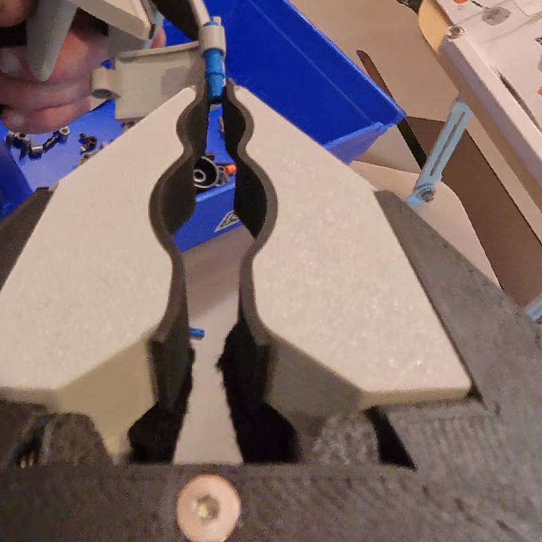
What distance separates pixel (86, 26) from the camera? Answer: 8.6 inches
What distance separates pixel (265, 524) from the camera? Answer: 2.2 inches
What distance separates pixel (32, 268) from the camera? Answer: 3.1 inches
What distance separates pixel (266, 115) from the camera? Answer: 4.4 inches
What distance separates pixel (53, 23) from the camera? Answer: 6.6 inches
What distance separates pixel (336, 36) from the camera? Answer: 26.3 inches
Could you work out the distance between pixel (32, 268) and pixel (53, 23)? Answer: 5.2 inches
